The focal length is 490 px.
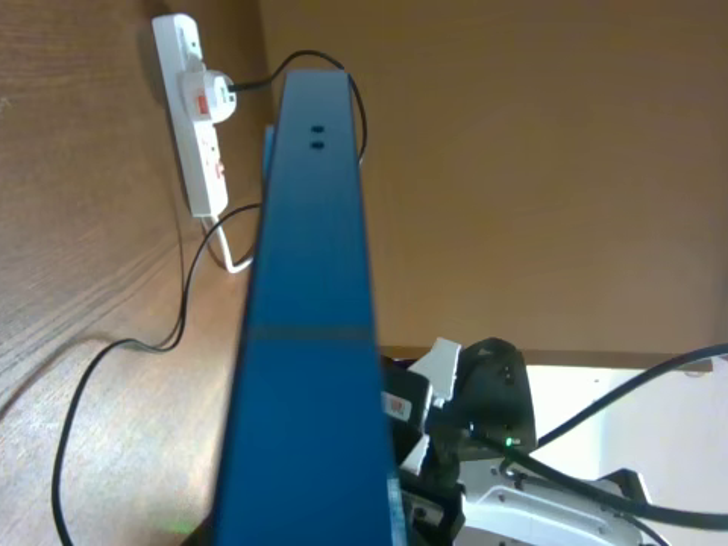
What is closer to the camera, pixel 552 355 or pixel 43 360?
pixel 43 360

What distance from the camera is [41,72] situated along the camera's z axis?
1.044 ft

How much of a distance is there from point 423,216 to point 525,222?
176mm

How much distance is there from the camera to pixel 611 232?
88.3cm

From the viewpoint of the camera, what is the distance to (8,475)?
27.8 cm

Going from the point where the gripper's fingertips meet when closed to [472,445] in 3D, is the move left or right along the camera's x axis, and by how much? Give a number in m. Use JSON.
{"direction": "right", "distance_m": 0.073}

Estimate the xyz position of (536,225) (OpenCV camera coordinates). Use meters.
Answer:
(0.299, -0.084, 0.891)

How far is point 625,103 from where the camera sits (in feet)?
2.665

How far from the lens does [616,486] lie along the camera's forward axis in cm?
41.9

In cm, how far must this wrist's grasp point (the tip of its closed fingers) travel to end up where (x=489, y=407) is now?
21.6

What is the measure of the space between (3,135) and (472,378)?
32.2cm

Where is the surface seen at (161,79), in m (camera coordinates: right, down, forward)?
(-0.205, -0.195, 0.480)

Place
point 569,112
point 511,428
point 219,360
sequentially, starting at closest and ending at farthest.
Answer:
point 511,428, point 219,360, point 569,112

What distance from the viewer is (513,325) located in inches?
37.95

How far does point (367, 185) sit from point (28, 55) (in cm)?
63.4

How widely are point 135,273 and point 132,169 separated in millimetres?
94

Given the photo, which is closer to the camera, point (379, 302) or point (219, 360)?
point (219, 360)

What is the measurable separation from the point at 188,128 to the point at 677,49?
28.95 inches

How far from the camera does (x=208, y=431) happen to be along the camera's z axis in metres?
0.554

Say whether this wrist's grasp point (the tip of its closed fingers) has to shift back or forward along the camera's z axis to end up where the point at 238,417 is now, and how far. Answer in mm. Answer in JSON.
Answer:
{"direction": "back", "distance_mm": 39}

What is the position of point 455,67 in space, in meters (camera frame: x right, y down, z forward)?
(0.147, -0.335, 0.817)

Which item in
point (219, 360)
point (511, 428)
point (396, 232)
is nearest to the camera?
point (511, 428)

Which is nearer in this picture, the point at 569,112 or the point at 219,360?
the point at 219,360

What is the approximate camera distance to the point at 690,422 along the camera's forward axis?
197.9 centimetres

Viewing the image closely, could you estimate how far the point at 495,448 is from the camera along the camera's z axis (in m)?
0.294

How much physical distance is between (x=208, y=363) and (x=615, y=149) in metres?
0.718

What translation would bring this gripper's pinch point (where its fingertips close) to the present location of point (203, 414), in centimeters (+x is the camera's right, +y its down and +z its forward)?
(-17.4, 12.8, 45.2)
